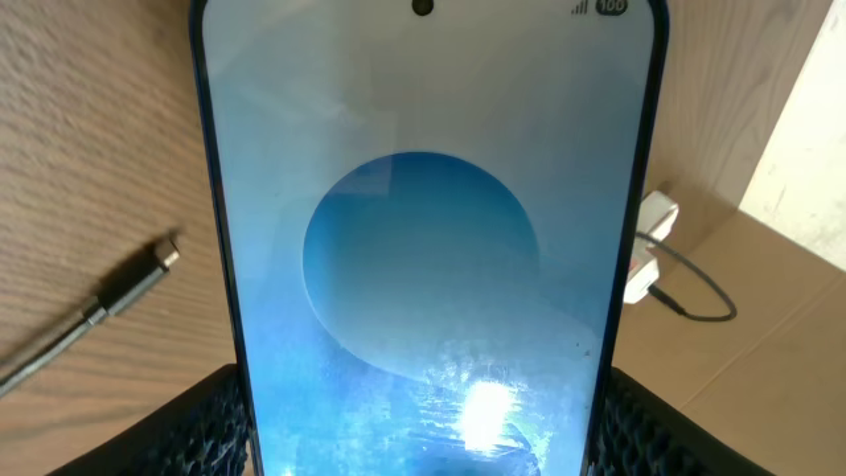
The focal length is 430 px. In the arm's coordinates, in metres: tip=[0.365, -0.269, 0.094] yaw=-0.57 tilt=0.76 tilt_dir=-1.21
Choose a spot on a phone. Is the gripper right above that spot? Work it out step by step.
Phone: at (427, 127)
Spot straight below the gripper: (421, 390)
Offset right in the picture ≈ 0.016 m
Offset up in the picture ≈ 0.052 m
Picture right, in the arm's axes = (cos(yaw), sin(yaw)) = (cos(-0.57), sin(-0.57)) = (0.842, -0.540)
Picture up, in the arm's axes = (-sin(yaw), cos(yaw)) = (0.540, 0.842)
Move = offset right × picture right + offset up × picture up = 0.016 × (0.842, -0.540) + 0.052 × (0.540, 0.842) = (0.042, 0.035) m
Target = tip + move = (0.365, -0.269) + (0.042, 0.035) = (0.407, -0.234) m
Distance to move = √(0.042² + 0.035²) = 0.055 m
Lined up (within 0.02 m)? 0.055 ≥ 0.02, so no
